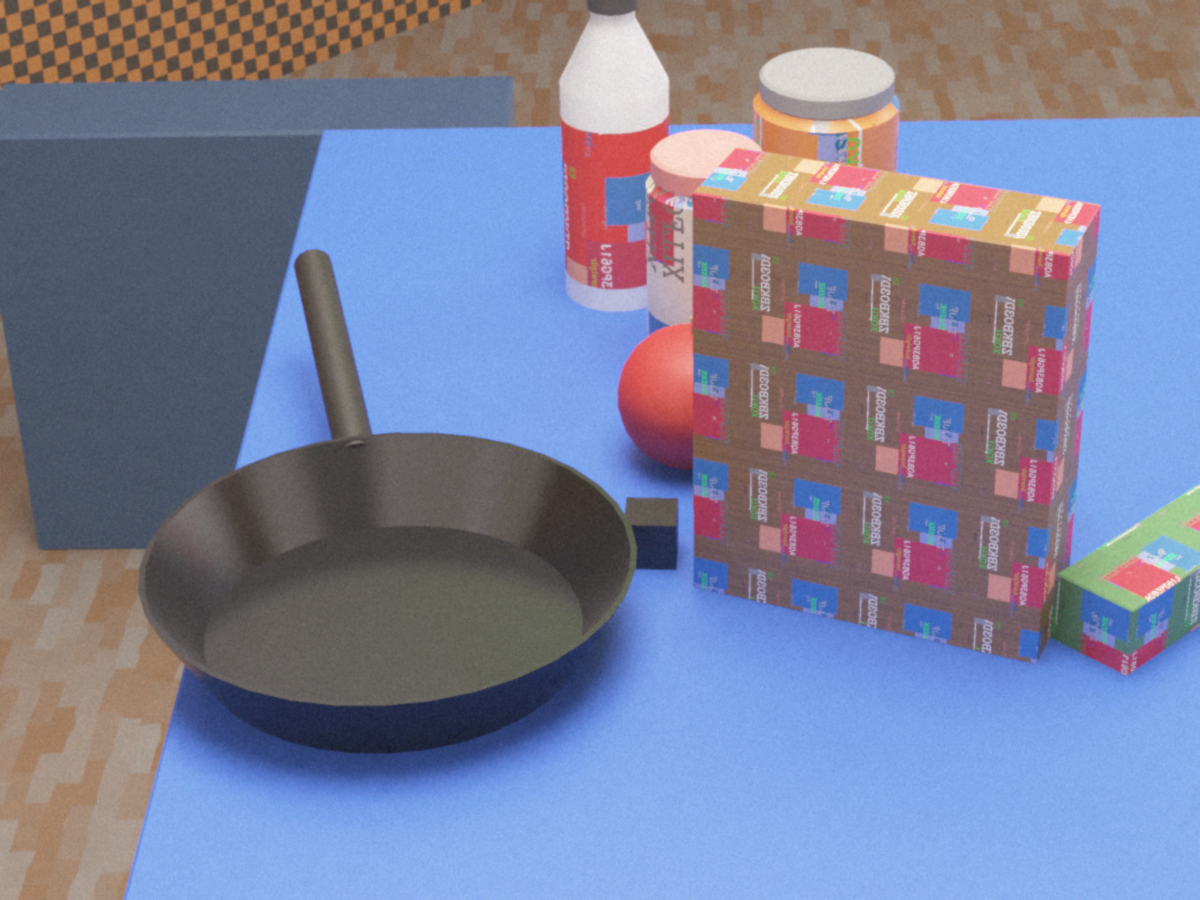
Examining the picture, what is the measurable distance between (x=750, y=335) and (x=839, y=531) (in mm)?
108

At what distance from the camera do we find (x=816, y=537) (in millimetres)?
1238

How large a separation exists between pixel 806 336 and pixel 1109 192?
1.822ft

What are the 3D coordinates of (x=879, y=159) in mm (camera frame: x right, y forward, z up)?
(165, 1505, 171)

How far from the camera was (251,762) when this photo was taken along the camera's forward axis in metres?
1.17

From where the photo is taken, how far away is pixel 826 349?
46.61 inches

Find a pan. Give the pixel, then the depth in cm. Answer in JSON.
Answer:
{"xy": [385, 573], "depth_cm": 129.5}

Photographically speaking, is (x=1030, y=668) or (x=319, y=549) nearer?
(x=1030, y=668)

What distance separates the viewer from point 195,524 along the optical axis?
50.34 inches

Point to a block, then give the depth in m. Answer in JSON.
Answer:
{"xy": [654, 531], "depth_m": 1.288}

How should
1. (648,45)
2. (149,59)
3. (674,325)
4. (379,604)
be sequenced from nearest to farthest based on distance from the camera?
(379,604), (674,325), (648,45), (149,59)

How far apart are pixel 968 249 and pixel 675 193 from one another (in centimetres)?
29.5

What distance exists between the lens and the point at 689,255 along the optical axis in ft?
4.60

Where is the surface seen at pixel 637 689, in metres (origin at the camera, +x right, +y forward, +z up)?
(0.018, 1.212, -0.114)

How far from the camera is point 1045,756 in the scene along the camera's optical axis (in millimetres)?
1161

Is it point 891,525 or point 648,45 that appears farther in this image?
point 648,45

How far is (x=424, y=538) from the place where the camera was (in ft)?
4.34

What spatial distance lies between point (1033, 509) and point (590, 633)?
0.697ft

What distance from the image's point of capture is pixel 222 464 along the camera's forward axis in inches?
111.48
